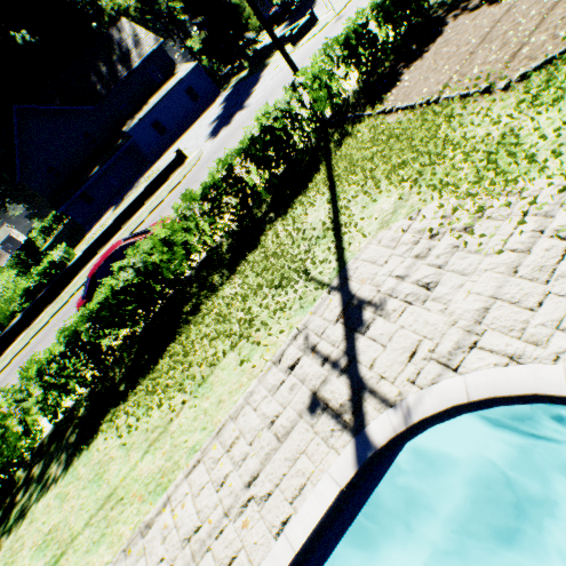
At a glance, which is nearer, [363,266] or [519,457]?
[519,457]

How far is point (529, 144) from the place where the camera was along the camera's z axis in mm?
5550

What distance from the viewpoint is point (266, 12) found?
67.5 m

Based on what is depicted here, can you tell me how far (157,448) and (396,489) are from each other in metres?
4.53

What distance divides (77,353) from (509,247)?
32.6 ft

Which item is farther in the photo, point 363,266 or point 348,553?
point 363,266

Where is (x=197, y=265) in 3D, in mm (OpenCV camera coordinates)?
(-2610, -533, 11531)

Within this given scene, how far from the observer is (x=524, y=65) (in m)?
7.07

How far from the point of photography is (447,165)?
6692mm

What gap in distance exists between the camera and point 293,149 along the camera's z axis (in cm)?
1107

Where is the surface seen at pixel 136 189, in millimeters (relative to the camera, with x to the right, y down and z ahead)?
(-12776, -8279, 33247)

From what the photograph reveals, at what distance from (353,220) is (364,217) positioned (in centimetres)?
28

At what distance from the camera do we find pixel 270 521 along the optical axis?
4.58m

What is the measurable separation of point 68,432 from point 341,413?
8673 mm

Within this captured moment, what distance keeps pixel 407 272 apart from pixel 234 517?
168 inches

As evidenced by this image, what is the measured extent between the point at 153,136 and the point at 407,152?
35.9 meters

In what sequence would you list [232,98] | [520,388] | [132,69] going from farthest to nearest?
[132,69] > [232,98] > [520,388]

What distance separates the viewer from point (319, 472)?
4545mm

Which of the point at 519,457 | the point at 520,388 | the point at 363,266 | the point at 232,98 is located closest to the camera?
the point at 520,388

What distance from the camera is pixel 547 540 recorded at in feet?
16.1

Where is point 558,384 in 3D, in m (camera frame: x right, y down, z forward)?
(2.68, 0.99, 3.37)

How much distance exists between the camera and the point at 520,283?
4305 millimetres

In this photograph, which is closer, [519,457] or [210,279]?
[519,457]
